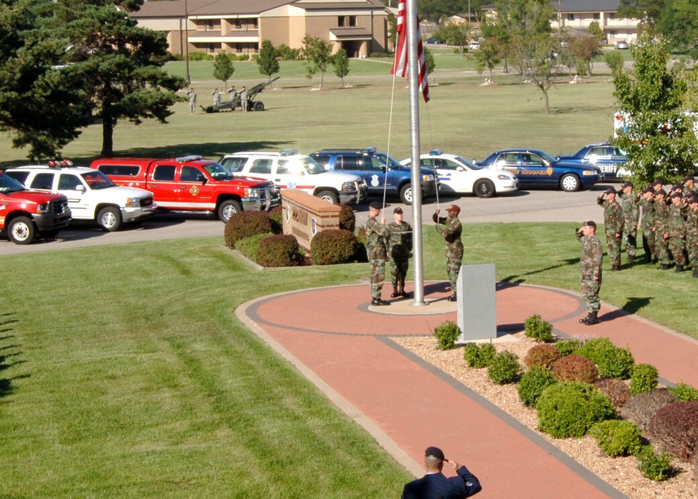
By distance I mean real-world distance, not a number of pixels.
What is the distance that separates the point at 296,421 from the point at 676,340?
6881 mm

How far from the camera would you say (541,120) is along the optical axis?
65762 millimetres

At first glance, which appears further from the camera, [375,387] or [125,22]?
[125,22]

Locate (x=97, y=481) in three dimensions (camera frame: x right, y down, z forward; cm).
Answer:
(-273, 251, 1286)

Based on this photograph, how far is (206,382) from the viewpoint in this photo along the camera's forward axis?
16.6 meters

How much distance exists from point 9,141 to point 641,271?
157 feet

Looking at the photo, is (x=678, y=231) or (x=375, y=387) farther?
(x=678, y=231)

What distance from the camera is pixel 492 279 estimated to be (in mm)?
17229

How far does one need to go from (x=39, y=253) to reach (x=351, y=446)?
17097 millimetres

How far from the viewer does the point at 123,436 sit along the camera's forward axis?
47.2ft

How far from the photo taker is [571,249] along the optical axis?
26.4 m

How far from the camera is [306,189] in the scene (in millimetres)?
34211

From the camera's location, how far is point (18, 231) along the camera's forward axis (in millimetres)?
30674

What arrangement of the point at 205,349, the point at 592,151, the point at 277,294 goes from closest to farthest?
1. the point at 205,349
2. the point at 277,294
3. the point at 592,151

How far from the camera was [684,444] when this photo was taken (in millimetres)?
12688

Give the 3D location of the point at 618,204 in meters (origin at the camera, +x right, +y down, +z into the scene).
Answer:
(5.60, -0.93, 23.84)

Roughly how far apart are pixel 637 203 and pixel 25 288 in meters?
12.8

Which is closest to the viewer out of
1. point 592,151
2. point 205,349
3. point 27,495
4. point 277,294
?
point 27,495

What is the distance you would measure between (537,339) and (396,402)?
10.1ft

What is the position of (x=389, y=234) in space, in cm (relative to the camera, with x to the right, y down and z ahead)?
(72, -27, 2051)

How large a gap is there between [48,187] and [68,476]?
69.3 feet

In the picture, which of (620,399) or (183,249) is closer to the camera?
(620,399)

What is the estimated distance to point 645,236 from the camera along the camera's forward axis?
23.9 metres
